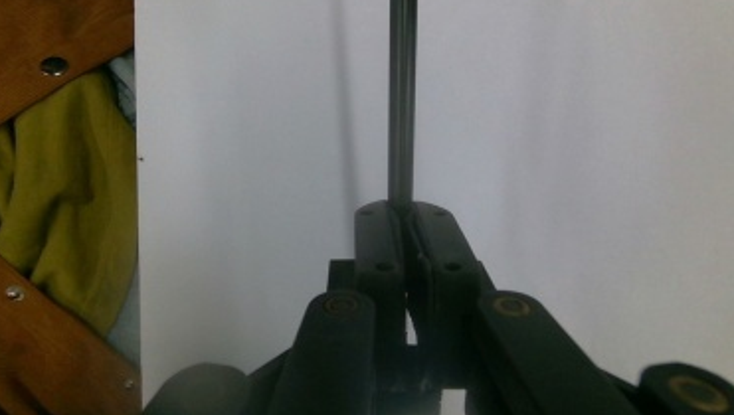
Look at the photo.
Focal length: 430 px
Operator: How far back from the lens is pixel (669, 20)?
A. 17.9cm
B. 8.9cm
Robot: A
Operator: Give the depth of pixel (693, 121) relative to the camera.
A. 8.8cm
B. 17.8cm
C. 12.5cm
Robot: B
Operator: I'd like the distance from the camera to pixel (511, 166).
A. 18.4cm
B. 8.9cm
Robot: A
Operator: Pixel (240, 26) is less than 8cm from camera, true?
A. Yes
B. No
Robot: B
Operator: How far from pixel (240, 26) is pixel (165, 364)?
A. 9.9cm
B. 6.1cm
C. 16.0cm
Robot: C
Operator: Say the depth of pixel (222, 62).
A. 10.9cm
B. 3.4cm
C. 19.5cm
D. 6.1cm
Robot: C
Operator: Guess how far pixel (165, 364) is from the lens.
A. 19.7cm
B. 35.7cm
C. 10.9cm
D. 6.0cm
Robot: A
